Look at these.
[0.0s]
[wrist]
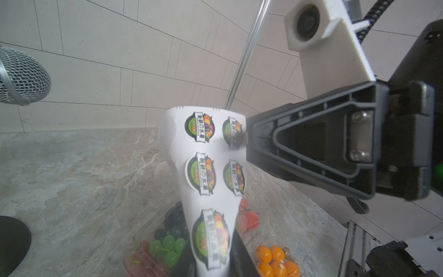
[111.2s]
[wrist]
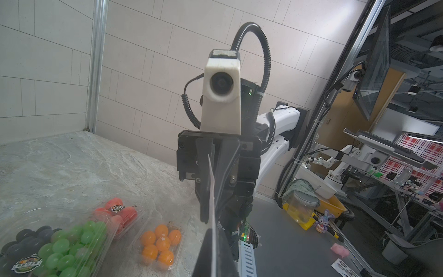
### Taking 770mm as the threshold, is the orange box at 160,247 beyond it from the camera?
no

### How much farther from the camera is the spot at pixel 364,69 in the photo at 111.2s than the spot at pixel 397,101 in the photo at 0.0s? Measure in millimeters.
320

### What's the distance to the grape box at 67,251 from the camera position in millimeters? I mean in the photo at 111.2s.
227

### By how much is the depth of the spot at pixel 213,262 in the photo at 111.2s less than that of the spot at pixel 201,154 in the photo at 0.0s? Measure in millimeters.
26

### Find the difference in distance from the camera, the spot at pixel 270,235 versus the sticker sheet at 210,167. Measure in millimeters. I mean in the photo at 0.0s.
301

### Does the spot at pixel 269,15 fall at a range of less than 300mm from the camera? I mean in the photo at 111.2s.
no

